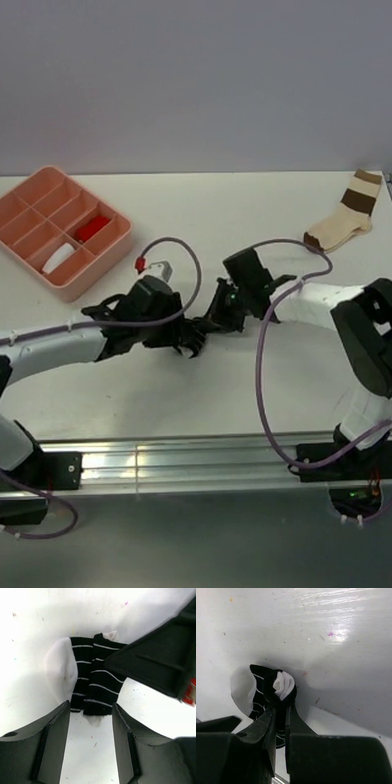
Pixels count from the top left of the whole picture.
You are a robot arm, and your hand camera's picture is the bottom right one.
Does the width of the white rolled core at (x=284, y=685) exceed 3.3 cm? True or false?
False

